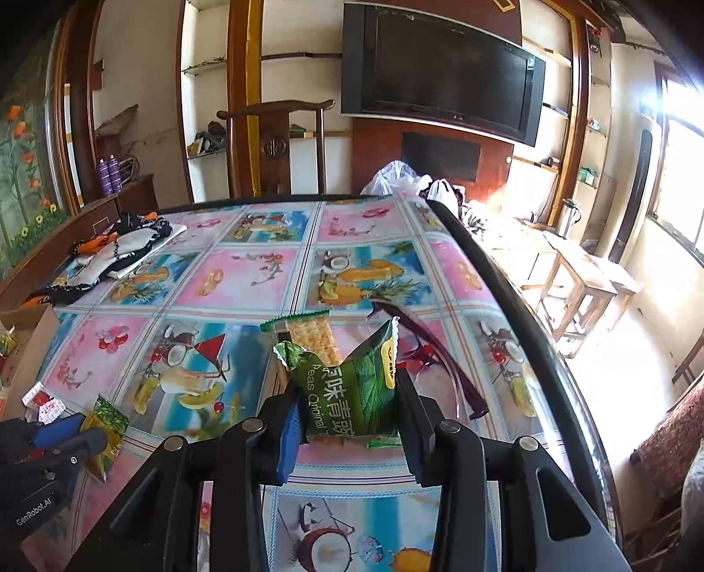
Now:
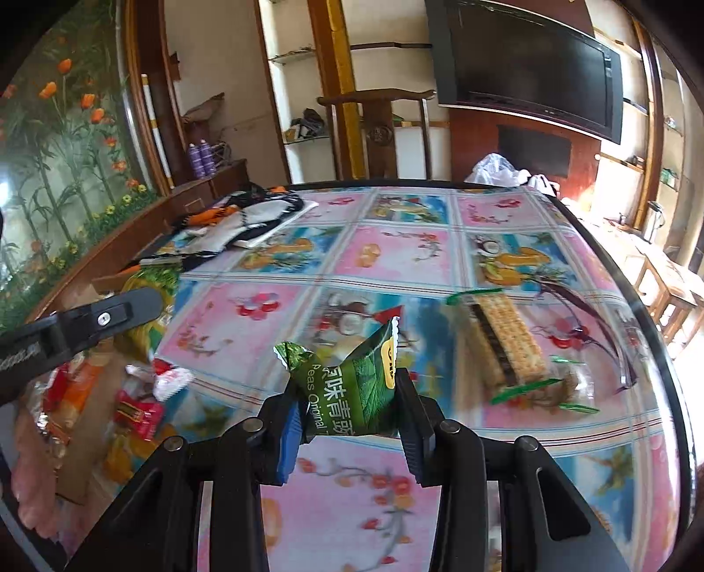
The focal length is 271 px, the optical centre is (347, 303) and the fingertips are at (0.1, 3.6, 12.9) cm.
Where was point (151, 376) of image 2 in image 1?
[37, 407]
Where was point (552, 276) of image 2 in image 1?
[397, 290]
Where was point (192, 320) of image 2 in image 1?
[68, 354]
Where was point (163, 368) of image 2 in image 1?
[44, 399]
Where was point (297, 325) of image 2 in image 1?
[137, 358]
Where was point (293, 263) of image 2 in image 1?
[147, 294]
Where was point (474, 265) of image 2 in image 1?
[311, 284]
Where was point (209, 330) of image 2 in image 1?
[78, 362]
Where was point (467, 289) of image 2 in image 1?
[291, 313]
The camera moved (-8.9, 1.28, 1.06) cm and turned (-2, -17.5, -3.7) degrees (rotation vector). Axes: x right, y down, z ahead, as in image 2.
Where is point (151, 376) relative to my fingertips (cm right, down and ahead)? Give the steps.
In image 1: (37, 407)
Lens distortion: too large to triangulate
Estimated depth ~ 18.5 cm
Right of the camera ~ -17.1 cm
Down from the camera ~ 6.4 cm
From the fingertips = (right, down, depth) - fingertips = (-17.1, 6.4, 18.5) - (0.1, 3.6, 12.9) = (-17.2, 2.8, 5.6) cm
Between the fingers? no
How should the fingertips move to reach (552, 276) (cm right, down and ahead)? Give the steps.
In image 1: (397, 290)
Lens distortion: too large to triangulate
Estimated depth ~ 23.2 cm
Right of the camera ~ 22.4 cm
Down from the camera ~ -3.0 cm
From the fingertips = (right, down, depth) - fingertips = (22.4, -3.0, 23.2) - (0.1, 3.6, 12.9) = (22.3, -6.6, 10.3) cm
Between the fingers? no
